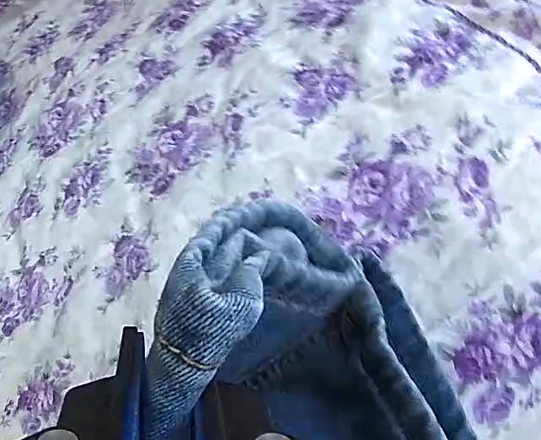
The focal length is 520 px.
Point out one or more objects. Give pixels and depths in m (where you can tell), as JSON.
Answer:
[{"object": "bunched leg hem", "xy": [222, 305]}, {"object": "bedspread", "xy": [500, 18], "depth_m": 0.256}]

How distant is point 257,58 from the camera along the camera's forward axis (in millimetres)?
344

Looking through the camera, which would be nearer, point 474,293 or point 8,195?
point 474,293

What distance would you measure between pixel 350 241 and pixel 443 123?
0.076 meters

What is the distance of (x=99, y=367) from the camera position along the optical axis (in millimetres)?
292

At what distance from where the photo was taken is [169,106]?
37.3cm

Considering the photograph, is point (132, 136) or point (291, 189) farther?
point (132, 136)

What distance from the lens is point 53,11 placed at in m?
0.542

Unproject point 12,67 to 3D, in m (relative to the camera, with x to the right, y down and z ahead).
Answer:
(-0.317, -0.193, 0.572)

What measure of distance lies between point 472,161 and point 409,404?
11.9cm

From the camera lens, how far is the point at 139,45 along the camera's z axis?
0.436 metres

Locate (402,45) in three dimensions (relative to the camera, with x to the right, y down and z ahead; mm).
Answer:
(80, -100, 286)

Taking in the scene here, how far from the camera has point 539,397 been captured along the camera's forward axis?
0.556ft

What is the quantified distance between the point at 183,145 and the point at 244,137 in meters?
0.054

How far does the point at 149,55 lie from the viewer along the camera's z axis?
41.8 centimetres

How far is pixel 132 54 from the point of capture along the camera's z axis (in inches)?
17.11

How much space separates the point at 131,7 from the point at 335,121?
0.304 metres
